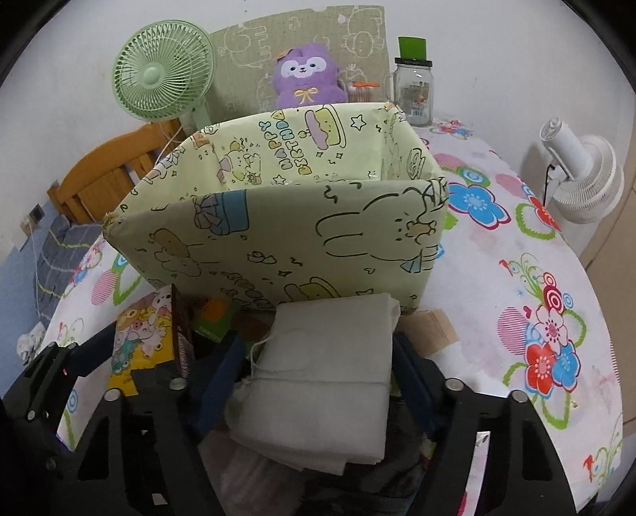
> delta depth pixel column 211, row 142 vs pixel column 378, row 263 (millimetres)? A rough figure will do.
93
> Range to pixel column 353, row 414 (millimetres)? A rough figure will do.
80
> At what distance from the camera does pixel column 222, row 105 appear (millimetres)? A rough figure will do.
485
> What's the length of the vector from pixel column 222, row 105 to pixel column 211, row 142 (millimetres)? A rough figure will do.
425
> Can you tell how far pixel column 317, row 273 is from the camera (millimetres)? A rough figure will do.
124
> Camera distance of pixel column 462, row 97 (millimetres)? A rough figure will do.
403
